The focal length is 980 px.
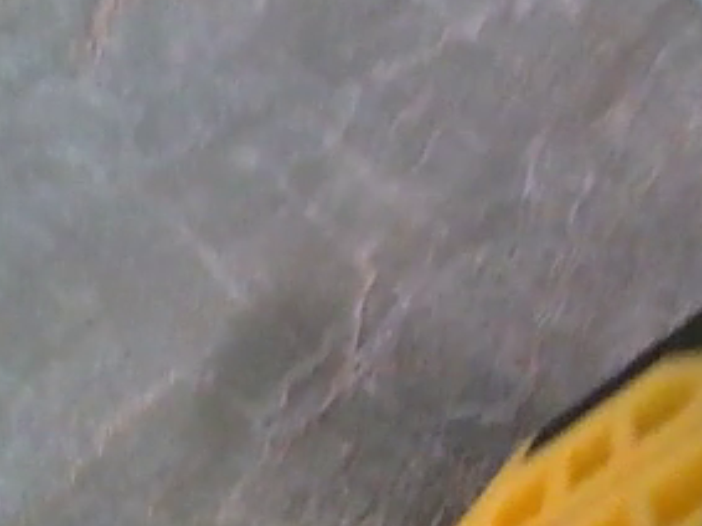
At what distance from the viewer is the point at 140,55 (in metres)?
0.184

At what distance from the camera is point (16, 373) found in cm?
15.8

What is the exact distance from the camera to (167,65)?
0.606 ft

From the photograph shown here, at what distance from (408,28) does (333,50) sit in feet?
0.061

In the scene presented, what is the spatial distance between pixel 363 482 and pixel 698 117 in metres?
0.122

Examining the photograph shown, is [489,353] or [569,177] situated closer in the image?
[489,353]

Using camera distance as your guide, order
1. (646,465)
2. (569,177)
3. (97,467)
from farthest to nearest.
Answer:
1. (569,177)
2. (97,467)
3. (646,465)

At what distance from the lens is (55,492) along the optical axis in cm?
15.4

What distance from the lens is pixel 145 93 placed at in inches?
7.14

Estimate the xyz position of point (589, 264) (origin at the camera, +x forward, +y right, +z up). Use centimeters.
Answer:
(20.1, 5.0, 0.0)

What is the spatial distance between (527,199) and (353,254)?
0.136ft

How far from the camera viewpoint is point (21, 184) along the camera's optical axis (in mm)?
169

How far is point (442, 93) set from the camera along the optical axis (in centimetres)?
20.3

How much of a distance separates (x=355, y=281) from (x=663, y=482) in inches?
3.30

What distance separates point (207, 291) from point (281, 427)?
2.7 centimetres

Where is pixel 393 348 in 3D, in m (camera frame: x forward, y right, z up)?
(0.180, 0.008, -0.016)

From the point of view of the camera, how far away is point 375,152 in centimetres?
19.3

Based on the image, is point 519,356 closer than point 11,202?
No

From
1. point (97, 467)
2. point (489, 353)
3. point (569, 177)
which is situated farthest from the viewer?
point (569, 177)

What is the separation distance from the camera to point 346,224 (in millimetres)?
186

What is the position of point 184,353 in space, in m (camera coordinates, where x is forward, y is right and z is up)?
(0.168, -0.027, -0.015)

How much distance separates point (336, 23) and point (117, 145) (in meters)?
0.052

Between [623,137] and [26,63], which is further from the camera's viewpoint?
[623,137]
